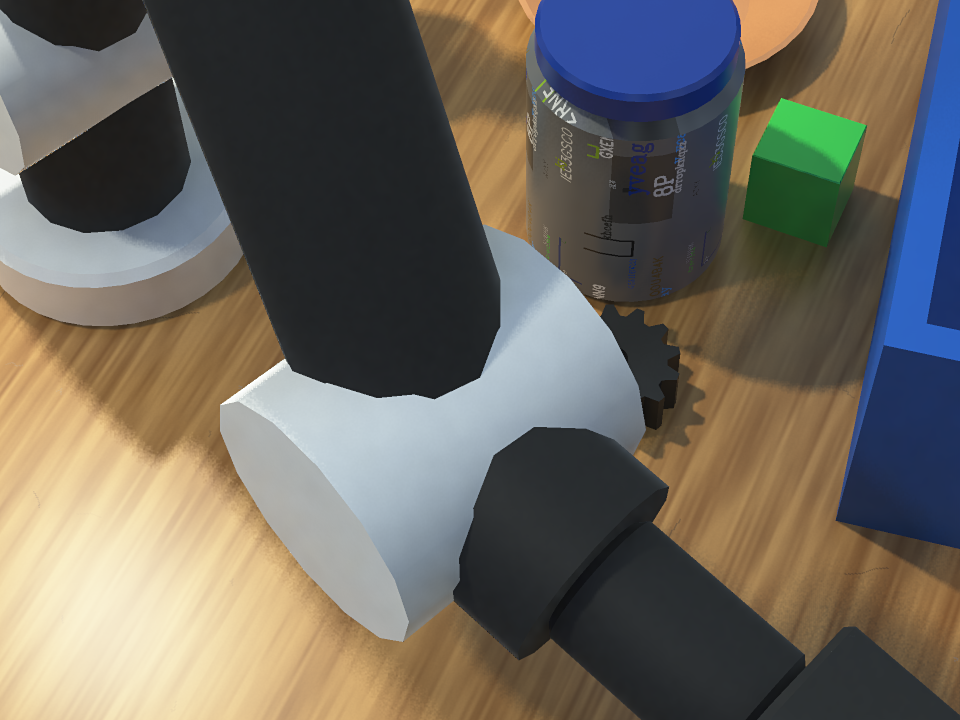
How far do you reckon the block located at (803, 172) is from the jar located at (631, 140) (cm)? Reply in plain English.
The vector from the block located at (803, 172) to the jar located at (631, 140) has a length of 10.8 centimetres.

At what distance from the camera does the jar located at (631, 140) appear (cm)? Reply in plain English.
In camera coordinates, the jar located at (631, 140) has a depth of 70.3 centimetres.

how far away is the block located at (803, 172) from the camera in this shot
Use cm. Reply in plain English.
The estimated depth of the block located at (803, 172) from the camera is 77.8 centimetres.

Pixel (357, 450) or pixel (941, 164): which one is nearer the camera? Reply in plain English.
From the camera's viewpoint, the closer of pixel (357, 450) and pixel (941, 164) is pixel (357, 450).

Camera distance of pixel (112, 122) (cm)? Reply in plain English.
The image puts pixel (112, 122) at a depth of 72.8 centimetres.

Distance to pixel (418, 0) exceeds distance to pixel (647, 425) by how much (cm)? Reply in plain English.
Depth-wise, pixel (418, 0) exceeds pixel (647, 425) by 14.2 centimetres.

